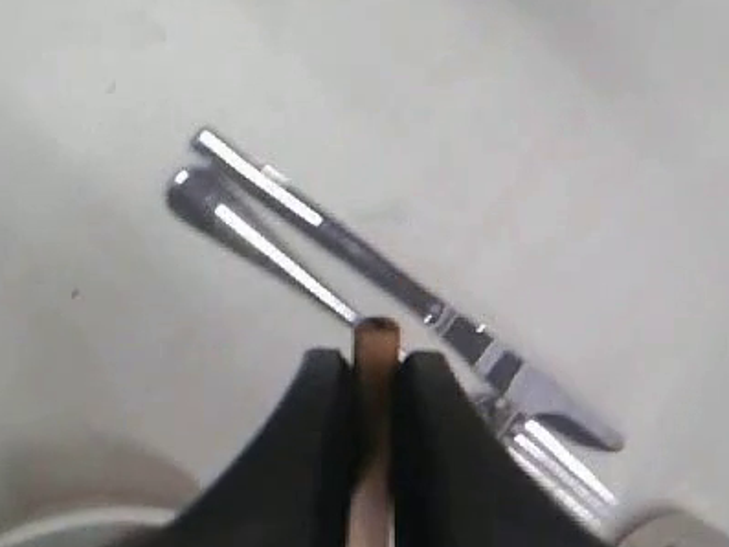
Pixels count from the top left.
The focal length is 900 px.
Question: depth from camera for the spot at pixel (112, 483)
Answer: Approx. 0.304 m

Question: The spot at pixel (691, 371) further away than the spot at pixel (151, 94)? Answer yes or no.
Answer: Yes

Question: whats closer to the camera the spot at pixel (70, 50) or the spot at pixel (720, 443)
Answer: The spot at pixel (70, 50)

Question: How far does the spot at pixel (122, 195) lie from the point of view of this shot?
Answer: Approx. 0.283 m

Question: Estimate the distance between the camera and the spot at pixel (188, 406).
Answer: Approx. 0.306 m

